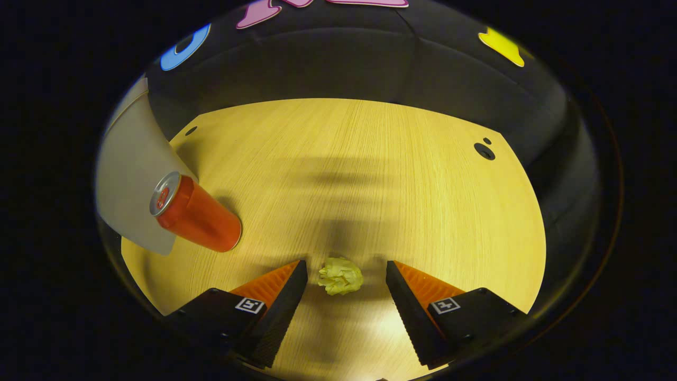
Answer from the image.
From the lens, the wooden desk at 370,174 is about 23cm away.
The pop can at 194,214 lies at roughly 11cm from the camera.
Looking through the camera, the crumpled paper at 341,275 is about 14cm away.
